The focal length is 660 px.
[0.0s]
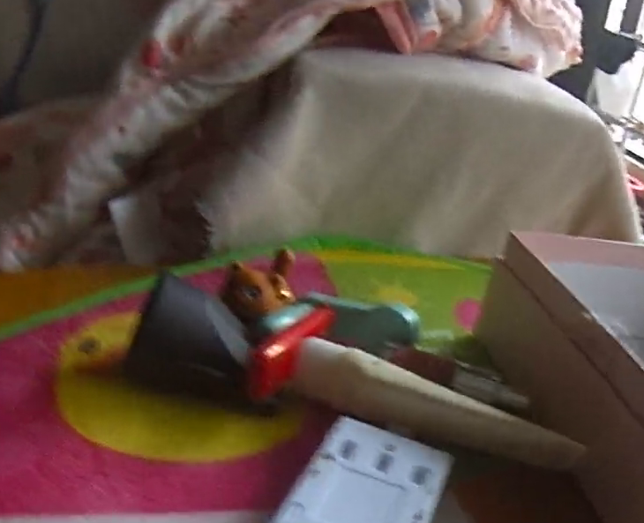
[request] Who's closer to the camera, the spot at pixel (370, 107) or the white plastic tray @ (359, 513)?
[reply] The white plastic tray @ (359, 513)
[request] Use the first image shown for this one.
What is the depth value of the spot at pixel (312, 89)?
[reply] 42.1 centimetres
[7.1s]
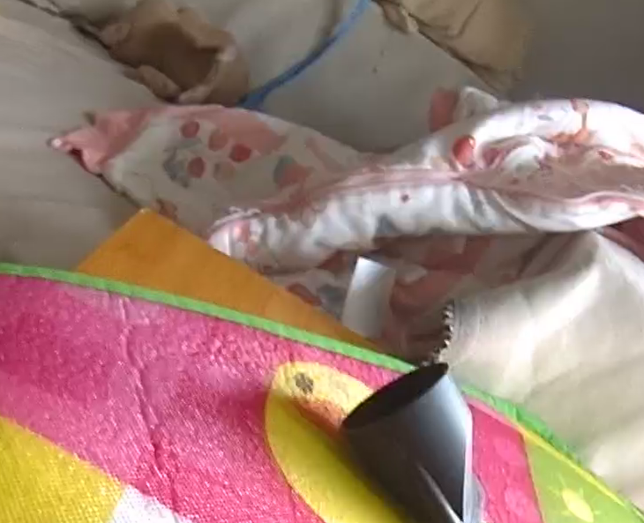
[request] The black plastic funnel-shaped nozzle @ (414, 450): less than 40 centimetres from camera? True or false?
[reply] True
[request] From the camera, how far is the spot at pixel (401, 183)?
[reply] 43.1 centimetres
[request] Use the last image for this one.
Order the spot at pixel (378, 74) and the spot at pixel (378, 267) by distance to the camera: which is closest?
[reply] The spot at pixel (378, 267)
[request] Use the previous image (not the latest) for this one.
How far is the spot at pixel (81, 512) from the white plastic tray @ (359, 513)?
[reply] 10.0 centimetres
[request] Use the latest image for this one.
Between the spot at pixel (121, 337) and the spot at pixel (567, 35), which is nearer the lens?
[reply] The spot at pixel (121, 337)
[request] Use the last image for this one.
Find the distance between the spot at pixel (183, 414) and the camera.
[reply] 21.0 centimetres
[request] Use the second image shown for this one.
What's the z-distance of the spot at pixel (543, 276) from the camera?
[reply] 39.0 centimetres
